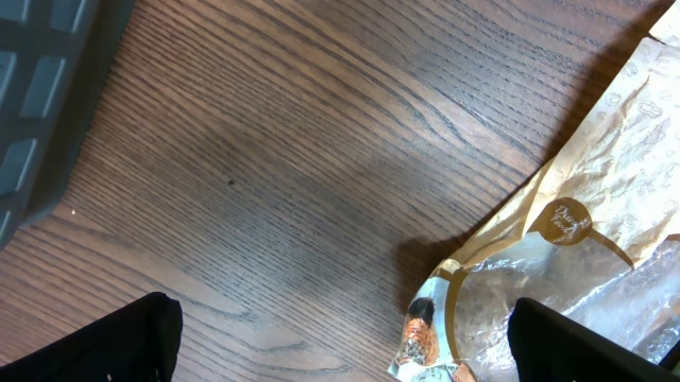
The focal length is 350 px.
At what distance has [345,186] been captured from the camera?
18.9 cm

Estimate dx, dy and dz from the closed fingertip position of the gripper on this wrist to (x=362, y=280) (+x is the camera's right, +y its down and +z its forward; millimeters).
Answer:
(13, 18, 106)

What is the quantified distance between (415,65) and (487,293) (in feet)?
0.384

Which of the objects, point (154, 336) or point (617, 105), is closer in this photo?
point (154, 336)

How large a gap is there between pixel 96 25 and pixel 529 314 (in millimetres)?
206

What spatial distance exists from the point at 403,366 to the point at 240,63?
17.9cm

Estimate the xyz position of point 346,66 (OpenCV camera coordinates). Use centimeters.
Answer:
(0.3, -6.4, 17.5)

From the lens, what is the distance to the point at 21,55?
0.382 ft

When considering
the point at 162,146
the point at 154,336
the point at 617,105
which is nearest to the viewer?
the point at 154,336

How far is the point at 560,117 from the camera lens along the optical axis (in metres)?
0.174

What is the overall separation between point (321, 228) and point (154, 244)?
0.333ft

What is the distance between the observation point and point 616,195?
0.153 m

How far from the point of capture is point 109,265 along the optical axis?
0.691ft

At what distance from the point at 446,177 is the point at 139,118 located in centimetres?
17.0

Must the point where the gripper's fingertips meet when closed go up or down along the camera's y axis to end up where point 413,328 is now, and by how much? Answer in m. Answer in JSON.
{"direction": "down", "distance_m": 0.035}

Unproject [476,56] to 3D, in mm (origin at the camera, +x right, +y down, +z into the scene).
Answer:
(67, -67, 170)

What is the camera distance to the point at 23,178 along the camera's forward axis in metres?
0.151

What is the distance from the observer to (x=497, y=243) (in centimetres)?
18.1

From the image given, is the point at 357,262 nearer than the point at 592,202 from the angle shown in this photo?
No

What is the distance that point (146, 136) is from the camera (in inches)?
7.48

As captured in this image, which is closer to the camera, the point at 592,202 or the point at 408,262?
the point at 592,202

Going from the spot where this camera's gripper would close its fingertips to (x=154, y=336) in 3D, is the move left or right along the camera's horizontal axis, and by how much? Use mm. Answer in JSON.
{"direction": "left", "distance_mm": 47}

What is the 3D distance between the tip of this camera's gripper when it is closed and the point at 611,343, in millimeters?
61

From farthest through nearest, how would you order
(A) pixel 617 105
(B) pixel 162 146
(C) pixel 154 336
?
(B) pixel 162 146, (A) pixel 617 105, (C) pixel 154 336

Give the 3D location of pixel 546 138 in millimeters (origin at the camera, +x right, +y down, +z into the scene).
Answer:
(105, -28, 177)

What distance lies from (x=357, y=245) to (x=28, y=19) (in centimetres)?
16.5

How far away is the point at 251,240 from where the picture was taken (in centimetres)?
20.0
